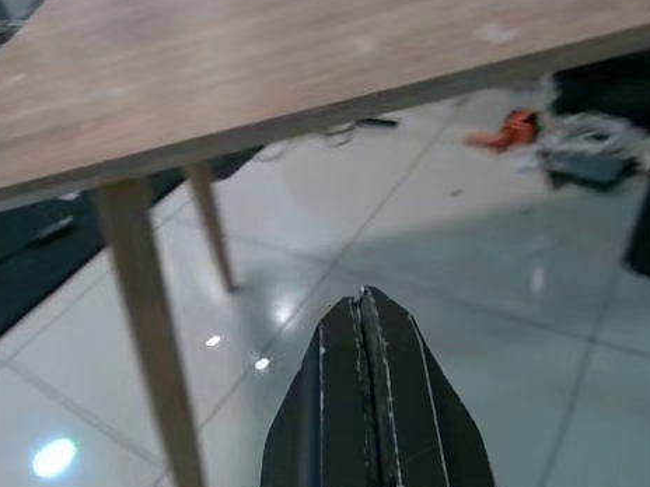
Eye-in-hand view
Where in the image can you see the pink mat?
There isn't a pink mat in this view.
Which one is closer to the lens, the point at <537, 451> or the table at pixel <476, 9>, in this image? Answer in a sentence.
The closer one is the table at pixel <476, 9>.
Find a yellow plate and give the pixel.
I don't see the yellow plate anywhere in the frame.
